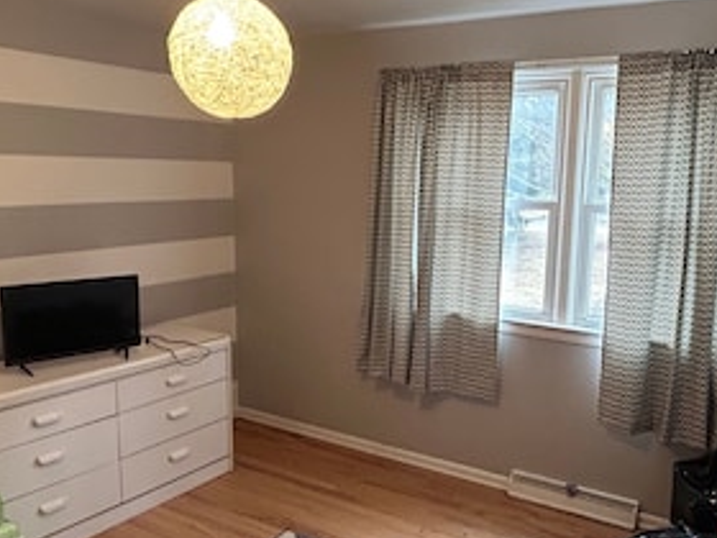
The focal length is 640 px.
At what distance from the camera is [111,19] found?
3.22 meters

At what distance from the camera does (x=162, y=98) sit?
3508 millimetres

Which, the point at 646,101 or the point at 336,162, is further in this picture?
the point at 336,162

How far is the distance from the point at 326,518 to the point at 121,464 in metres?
0.94

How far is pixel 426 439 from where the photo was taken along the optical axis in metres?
3.39

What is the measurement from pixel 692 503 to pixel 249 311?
8.66 ft

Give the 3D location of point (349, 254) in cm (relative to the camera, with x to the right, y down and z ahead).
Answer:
(-3, -7, 355)

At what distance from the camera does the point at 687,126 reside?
2.50 meters

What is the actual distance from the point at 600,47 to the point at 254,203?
2107mm

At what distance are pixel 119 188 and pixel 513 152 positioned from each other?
198 cm

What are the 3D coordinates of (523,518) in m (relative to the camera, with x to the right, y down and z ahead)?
(0.78, 1.16, 2.87)

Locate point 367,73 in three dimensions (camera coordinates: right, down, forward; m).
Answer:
(0.07, -1.02, 3.38)

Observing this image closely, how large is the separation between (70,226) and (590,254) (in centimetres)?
245

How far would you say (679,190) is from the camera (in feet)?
8.31

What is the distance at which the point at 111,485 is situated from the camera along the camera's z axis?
2831 mm

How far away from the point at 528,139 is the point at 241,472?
2.24 m

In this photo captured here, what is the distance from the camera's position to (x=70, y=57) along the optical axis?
3.07 m

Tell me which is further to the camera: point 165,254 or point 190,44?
point 165,254

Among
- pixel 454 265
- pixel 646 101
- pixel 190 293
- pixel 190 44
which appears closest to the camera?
pixel 190 44

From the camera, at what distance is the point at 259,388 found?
4034 millimetres

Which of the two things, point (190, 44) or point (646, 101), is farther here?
point (646, 101)

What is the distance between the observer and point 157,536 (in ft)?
9.11

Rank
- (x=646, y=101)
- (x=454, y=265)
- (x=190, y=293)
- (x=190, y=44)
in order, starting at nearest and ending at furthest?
(x=190, y=44) → (x=646, y=101) → (x=454, y=265) → (x=190, y=293)
